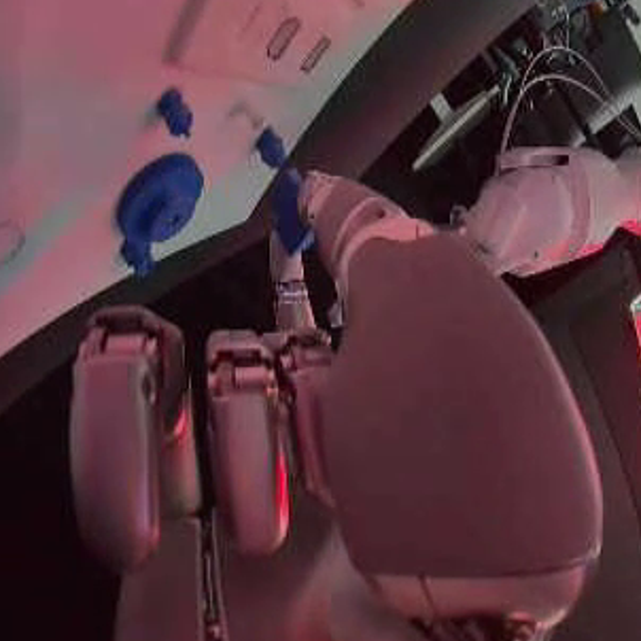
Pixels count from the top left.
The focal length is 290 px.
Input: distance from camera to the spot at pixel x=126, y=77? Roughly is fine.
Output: ~9 centimetres
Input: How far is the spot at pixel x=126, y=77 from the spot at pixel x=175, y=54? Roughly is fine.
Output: ~2 centimetres
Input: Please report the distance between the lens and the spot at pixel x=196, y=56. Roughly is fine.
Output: ~10 centimetres
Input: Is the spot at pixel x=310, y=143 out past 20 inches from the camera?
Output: no
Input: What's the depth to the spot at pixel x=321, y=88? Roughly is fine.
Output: ~21 centimetres
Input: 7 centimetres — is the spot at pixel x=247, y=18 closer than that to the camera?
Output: no
